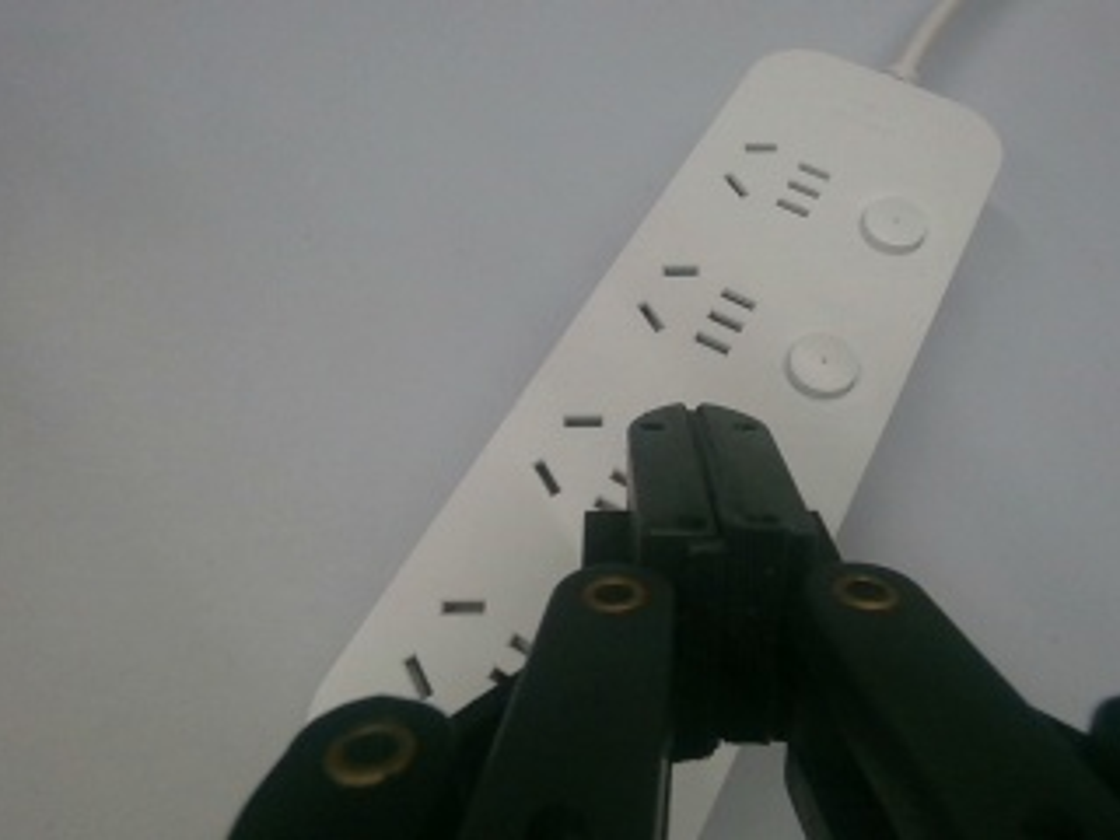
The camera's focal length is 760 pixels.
### What's the range from the camera to the round button at pixel [824, 365] in centimetres? Roughly is fine.
Estimated at 16 centimetres.

